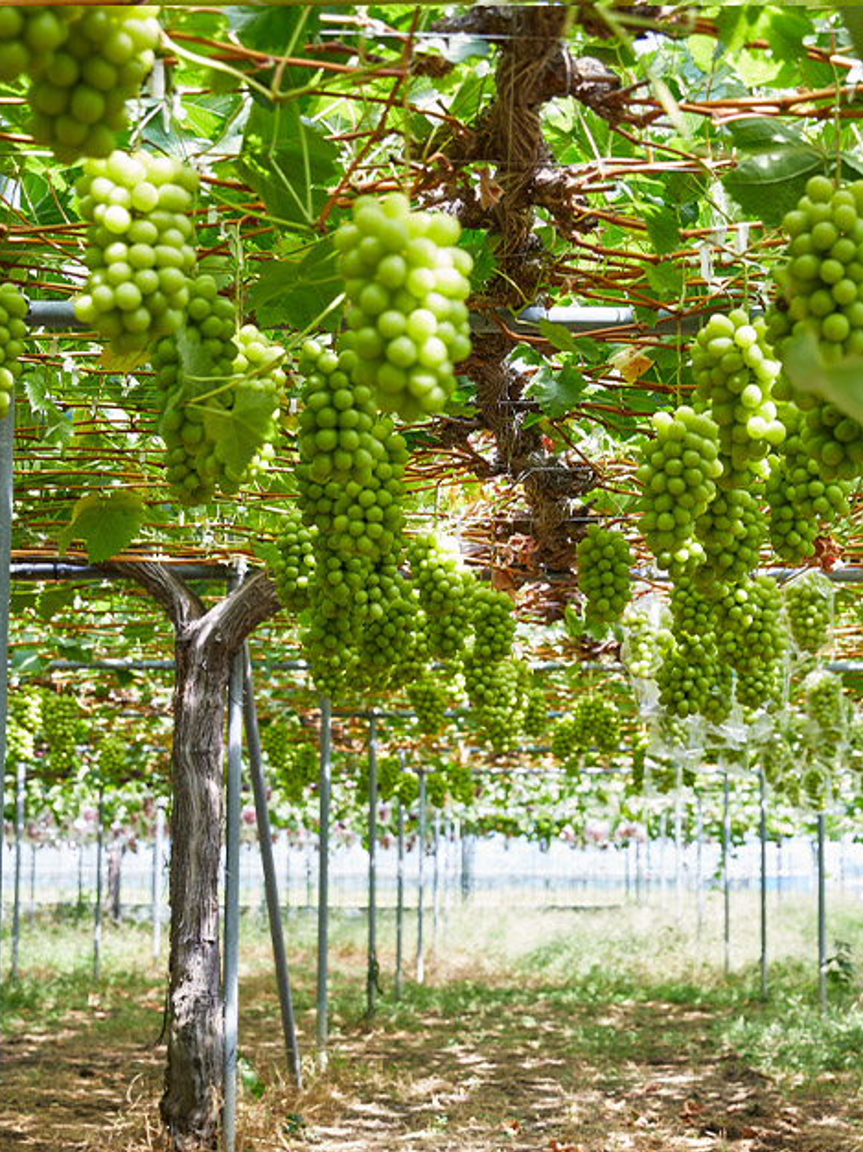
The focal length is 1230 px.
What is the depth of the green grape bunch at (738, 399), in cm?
190.9
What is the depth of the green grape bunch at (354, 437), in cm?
190.2
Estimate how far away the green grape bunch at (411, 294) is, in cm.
121.5
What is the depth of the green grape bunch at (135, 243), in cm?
138.6
